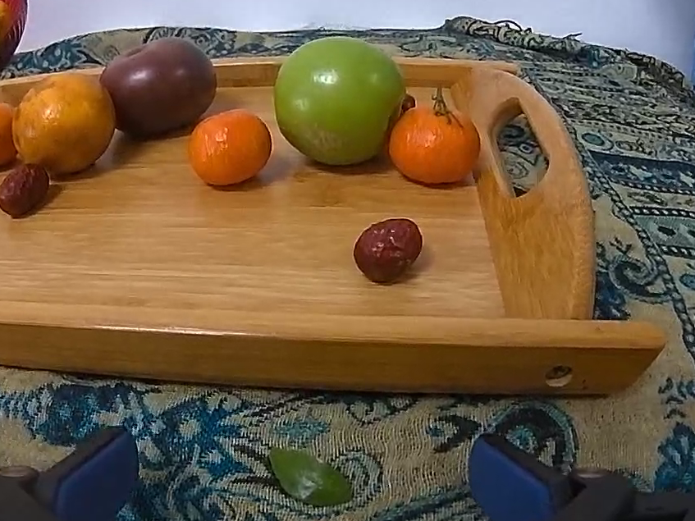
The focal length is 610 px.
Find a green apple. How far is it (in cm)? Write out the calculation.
Location: (337, 89)
Edges: (278, 75), (389, 122)
Apparent size = √((389 - 278)² + (122 - 75)²) = 121 px
Physical size ≈ 5.3 cm
Depth = focal length · physical size / apparent size = 610 · 5.3 / 121 = 26.7 cm
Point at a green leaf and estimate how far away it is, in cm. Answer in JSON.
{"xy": [314, 482], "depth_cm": 16.1}
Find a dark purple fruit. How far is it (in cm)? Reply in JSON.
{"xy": [159, 86], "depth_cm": 29.7}
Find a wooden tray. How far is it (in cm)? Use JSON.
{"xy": [141, 271], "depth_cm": 22.2}
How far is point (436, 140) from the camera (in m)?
0.245
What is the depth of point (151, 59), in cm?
29.9
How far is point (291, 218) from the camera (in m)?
0.245
